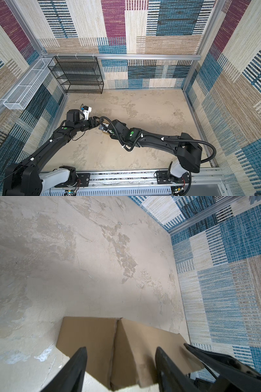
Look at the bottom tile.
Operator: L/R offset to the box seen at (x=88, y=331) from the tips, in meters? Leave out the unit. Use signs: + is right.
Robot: -0.04
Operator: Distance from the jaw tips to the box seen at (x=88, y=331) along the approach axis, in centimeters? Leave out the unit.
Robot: 4
